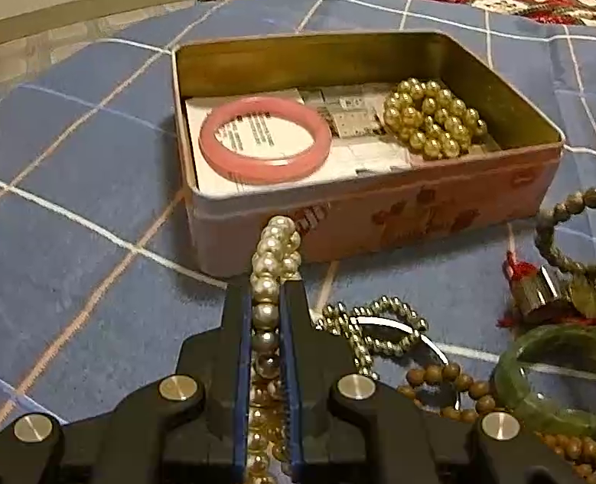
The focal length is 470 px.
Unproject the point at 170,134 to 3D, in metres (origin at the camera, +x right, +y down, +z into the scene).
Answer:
(-0.079, -0.066, 0.280)

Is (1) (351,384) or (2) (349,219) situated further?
(2) (349,219)

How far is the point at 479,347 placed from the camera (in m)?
0.19

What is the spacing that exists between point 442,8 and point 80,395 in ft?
1.63

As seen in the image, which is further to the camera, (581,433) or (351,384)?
(581,433)

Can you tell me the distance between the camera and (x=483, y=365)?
0.19m

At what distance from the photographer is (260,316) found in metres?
0.11

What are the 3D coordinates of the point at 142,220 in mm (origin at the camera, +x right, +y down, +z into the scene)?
(-78, -10, 229)

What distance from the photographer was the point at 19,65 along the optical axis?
5.235ft

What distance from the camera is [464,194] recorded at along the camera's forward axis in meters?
0.22

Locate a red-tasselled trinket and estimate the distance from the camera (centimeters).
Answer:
[546,296], 18.5 centimeters

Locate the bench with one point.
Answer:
[72,228]

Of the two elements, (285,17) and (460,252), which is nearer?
(460,252)

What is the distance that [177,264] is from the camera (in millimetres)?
214

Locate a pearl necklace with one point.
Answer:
[275,258]

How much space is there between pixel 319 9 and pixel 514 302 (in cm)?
35.3

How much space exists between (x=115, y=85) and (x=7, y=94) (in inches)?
3.59

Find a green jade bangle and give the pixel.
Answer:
[570,381]

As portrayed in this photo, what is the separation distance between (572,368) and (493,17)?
0.41 meters

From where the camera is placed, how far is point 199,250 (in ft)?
0.67

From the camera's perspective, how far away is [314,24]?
0.41 metres

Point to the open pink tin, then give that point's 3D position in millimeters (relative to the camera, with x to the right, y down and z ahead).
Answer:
(376, 211), at (35, -13, 208)

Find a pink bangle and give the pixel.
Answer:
(262, 140)
